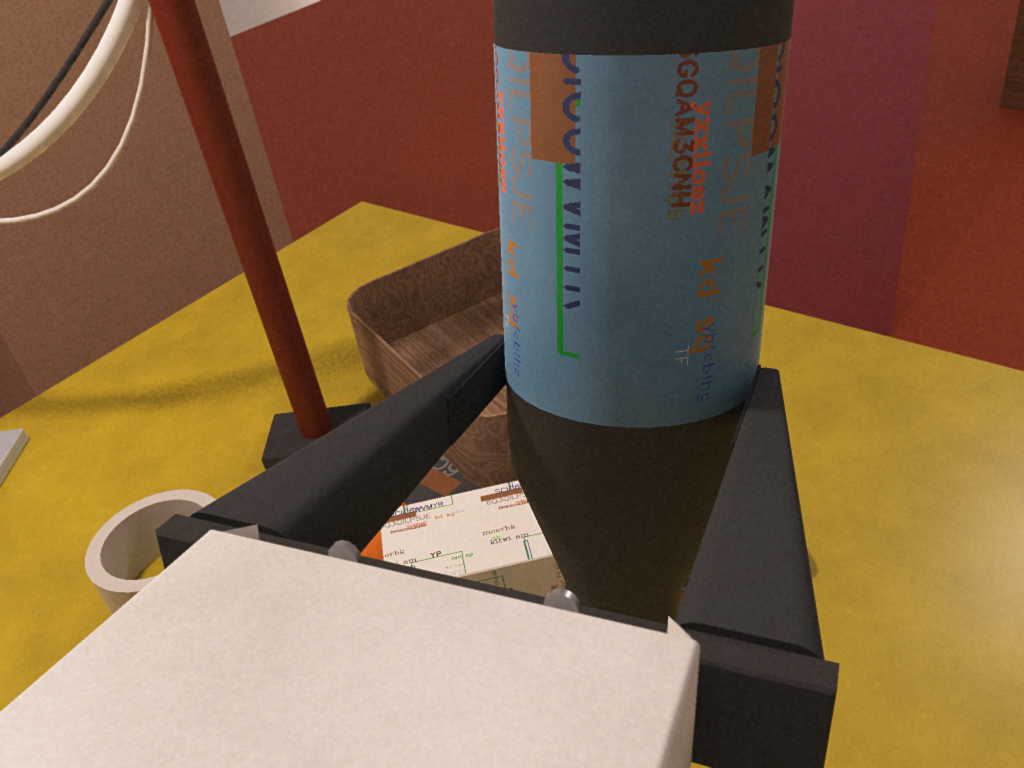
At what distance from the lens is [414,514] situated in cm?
54.5

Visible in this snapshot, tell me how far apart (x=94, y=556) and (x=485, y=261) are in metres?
0.445

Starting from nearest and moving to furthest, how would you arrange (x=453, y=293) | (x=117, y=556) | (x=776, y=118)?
(x=776, y=118), (x=117, y=556), (x=453, y=293)

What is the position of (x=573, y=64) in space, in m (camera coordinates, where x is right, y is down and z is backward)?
(0.011, -0.058, -0.166)

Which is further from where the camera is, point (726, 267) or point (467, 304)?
point (467, 304)

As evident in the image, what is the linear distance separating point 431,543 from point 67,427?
488 millimetres

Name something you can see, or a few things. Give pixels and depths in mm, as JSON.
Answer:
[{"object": "bottle", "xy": [633, 270], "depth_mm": 179}]

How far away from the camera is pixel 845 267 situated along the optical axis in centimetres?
211.6

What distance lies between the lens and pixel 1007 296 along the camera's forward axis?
232.5cm

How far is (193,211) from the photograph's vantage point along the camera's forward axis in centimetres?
149.8

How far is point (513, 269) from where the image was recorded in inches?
7.75

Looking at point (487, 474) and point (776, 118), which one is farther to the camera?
point (487, 474)

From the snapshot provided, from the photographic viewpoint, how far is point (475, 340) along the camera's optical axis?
0.865 metres

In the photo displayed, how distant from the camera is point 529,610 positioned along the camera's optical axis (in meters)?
0.117

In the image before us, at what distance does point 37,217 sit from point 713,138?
23.93 inches

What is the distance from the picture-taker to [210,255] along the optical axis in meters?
1.549

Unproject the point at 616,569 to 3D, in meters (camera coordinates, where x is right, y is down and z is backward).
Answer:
(0.025, 0.045, -0.220)

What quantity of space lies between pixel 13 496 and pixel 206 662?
0.770 m
